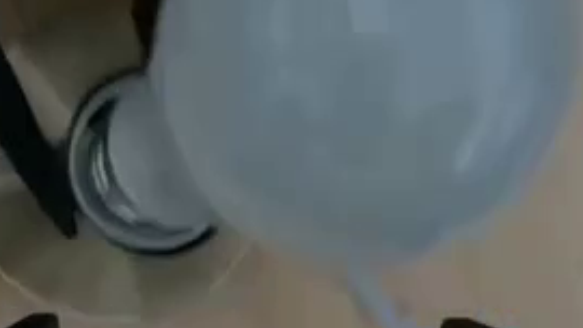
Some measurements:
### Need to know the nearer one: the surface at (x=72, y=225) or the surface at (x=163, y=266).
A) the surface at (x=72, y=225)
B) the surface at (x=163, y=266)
A)

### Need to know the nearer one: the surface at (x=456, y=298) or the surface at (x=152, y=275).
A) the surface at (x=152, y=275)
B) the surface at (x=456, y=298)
A)

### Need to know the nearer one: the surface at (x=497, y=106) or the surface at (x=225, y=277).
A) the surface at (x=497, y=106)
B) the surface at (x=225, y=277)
A)

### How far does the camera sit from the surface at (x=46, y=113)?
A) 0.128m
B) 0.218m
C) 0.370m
B)

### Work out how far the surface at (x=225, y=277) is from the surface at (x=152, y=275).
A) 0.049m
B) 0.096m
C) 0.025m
C)

